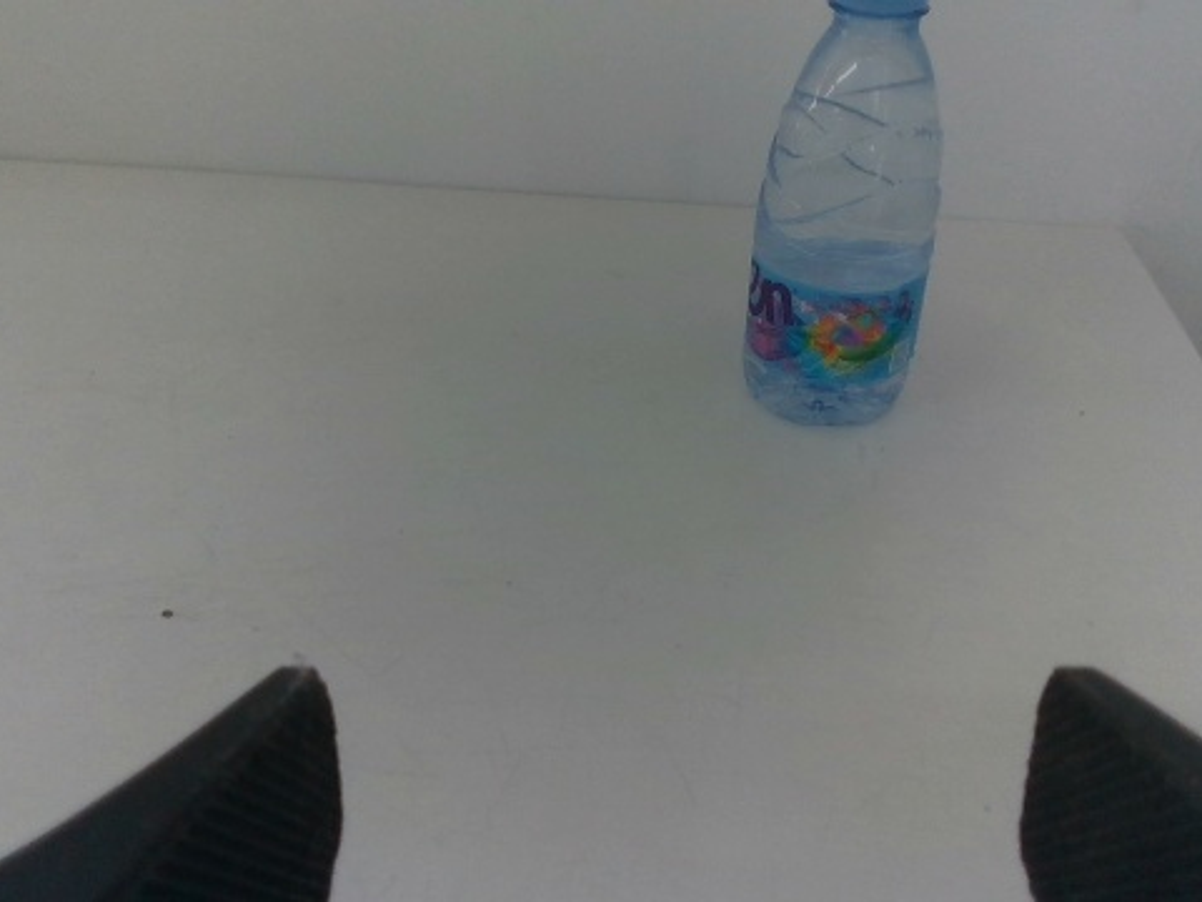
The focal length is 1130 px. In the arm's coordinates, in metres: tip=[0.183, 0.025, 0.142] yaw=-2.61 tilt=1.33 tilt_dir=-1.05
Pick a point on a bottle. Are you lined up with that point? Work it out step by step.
Bottle: pixel (842, 226)
Spot straight below the gripper: below the picture
Offset right in the picture ≈ 0.070 m
Offset up in the picture ≈ 0.289 m
Picture right, in the arm's axes = (cos(yaw), sin(yaw)) = (cos(-2.61), sin(-2.61)) = (-0.862, -0.507)
Picture up, in the arm's axes = (-sin(yaw), cos(yaw)) = (0.507, -0.862)
Move = offset right · picture right + offset up · picture up = 0.070 · (-0.862, -0.507) + 0.289 · (0.507, -0.862) = (0.086, -0.285) m
New position = tip + move = (0.183, 0.025) + (0.086, -0.285) = (0.269, -0.260) m
Distance to move = √(0.086² + (-0.285)²) = 0.298 m
Lined up (within 0.02 m)? 0.298 ≥ 0.02, so no
